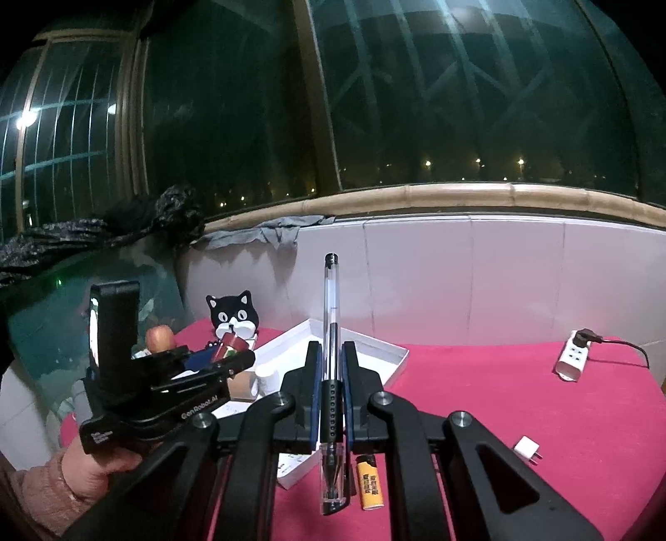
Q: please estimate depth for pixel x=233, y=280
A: About 63.4 centimeters.
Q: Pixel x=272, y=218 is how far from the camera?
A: Close to 55.3 centimeters.
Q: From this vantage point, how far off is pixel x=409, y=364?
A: 44.5 centimeters from the camera.
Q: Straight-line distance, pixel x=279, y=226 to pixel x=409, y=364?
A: roughly 38.3 centimeters
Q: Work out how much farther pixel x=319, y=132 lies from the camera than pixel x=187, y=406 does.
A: The gap is 38.7 centimeters.
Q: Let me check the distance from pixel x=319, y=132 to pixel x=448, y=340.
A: It comes to 53.5 centimeters.
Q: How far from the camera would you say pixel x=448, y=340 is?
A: Approximately 46.8 centimeters.
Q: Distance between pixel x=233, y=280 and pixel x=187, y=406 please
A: They're about 52.7 centimeters apart.
